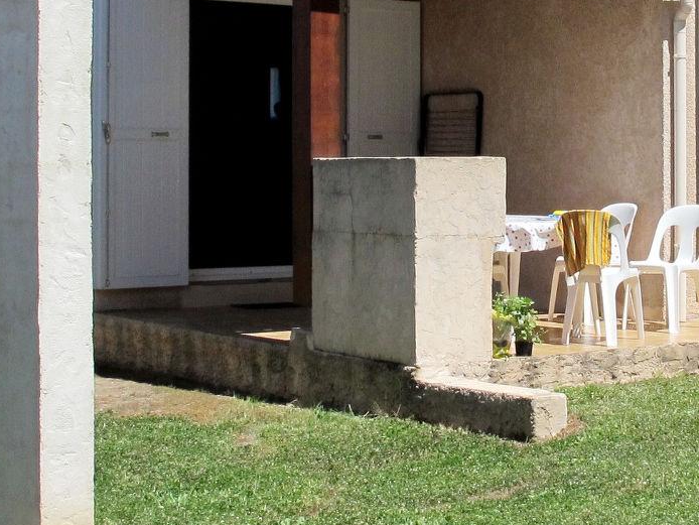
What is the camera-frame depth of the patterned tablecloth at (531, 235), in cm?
942.2
